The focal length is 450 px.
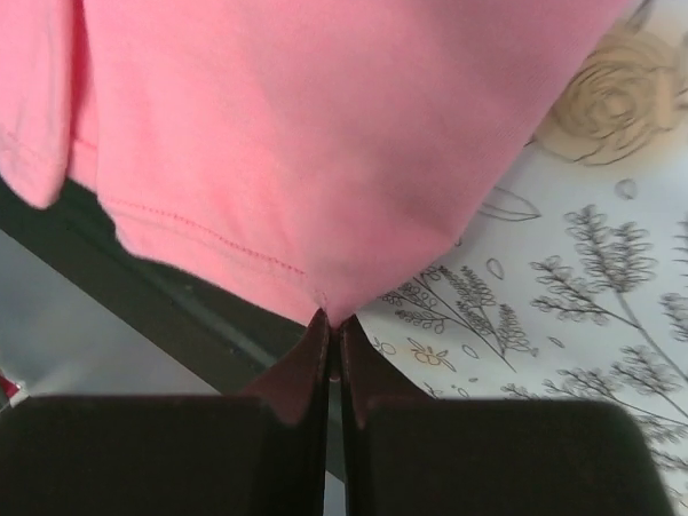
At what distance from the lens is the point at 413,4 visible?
3.37 inches

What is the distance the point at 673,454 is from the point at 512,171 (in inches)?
4.11

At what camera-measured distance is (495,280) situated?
12.2 cm

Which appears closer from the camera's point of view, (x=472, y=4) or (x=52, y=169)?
(x=472, y=4)

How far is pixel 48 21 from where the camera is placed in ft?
0.413

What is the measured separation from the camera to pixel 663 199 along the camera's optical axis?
9.0 cm

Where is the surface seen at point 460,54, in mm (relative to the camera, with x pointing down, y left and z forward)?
(-40, -23, 87)

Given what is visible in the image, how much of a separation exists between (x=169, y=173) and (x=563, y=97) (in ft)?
0.364

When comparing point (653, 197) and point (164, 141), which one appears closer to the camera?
point (653, 197)

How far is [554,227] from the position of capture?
0.105 m

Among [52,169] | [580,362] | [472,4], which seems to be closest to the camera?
[472,4]

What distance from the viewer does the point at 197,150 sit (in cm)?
13.2

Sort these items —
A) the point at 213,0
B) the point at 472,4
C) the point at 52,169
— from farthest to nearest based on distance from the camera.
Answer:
the point at 52,169
the point at 213,0
the point at 472,4

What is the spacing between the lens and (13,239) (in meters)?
0.257

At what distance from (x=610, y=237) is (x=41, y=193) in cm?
18.1

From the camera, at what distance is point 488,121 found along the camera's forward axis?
93 mm

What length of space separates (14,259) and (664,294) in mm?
330

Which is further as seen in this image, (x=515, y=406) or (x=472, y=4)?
(x=472, y=4)

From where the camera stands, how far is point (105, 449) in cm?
3.1

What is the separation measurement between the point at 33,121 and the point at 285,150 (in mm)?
95

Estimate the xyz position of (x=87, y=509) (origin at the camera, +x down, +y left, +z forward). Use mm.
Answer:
(17, 17, 29)

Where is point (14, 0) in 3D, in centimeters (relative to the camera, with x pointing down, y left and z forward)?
(-7.5, 9.6, 13.0)

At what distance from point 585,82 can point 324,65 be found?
0.053 m
